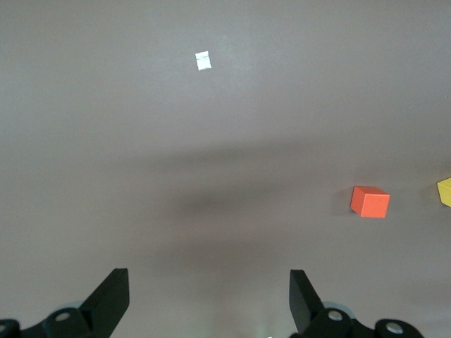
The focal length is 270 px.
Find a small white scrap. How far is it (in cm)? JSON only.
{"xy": [202, 58], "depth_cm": 49.3}
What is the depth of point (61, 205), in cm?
55.7
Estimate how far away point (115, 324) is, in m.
0.132
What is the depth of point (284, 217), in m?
0.577
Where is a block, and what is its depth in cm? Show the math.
Pixel: (370, 201)
Endpoints: (368, 217), (371, 187)
Span in pixels = sqrt((371 - 368)**2 + (217 - 187)**2) = 30 px
Real span ~ 6.1 cm
Distance = focal length * real span / span in pixels = 270 * 6.1 / 30 = 54.9 cm
